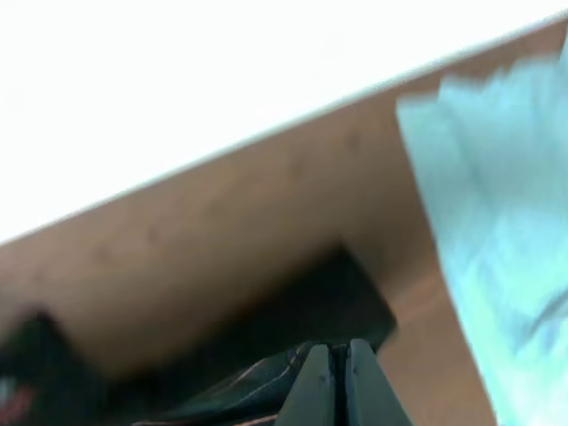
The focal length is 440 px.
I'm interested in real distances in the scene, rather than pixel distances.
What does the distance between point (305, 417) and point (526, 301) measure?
47.4 cm

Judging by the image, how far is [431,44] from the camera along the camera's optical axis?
2.030 ft

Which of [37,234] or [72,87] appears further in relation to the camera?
[37,234]

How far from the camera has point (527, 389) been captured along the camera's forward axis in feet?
1.338

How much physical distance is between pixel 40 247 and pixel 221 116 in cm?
39.4

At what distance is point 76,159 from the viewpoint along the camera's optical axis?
26.55 inches

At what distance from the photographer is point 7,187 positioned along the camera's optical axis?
69.5 cm

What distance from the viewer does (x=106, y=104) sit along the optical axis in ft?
1.975

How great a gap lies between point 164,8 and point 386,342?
45.5cm

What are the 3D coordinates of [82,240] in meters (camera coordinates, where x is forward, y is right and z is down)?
(0.758, -0.322, 0.044)

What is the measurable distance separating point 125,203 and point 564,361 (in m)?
0.660

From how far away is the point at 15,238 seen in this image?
31.59 inches

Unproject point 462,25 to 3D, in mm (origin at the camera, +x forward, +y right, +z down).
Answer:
(599, 253, -267)

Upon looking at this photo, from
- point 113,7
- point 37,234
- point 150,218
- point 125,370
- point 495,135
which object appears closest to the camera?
point 113,7

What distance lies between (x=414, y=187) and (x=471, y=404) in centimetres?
27.5

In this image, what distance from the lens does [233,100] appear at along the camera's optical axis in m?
0.634

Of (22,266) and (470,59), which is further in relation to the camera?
(22,266)

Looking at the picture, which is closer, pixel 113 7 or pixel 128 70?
pixel 113 7

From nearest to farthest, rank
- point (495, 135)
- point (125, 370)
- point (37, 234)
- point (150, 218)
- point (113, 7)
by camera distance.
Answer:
point (113, 7) < point (495, 135) < point (125, 370) < point (150, 218) < point (37, 234)

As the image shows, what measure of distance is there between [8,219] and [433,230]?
0.659 metres

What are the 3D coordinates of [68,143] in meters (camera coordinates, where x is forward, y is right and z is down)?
(0.645, -0.292, -0.095)

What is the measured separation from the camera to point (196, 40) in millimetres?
548

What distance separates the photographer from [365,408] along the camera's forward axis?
0.065 metres
